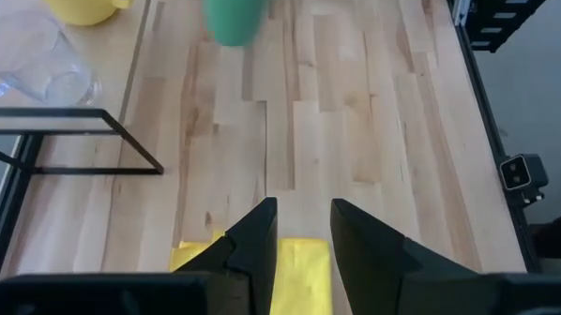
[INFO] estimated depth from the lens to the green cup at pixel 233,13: 12.1 inches
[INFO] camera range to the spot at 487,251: 17.2 inches
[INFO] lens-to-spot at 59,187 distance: 17.9 inches
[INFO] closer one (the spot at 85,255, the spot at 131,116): the spot at 85,255
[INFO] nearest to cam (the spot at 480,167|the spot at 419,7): the spot at 480,167
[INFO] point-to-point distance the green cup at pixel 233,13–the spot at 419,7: 19.3 inches
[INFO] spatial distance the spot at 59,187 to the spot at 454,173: 24.1 inches
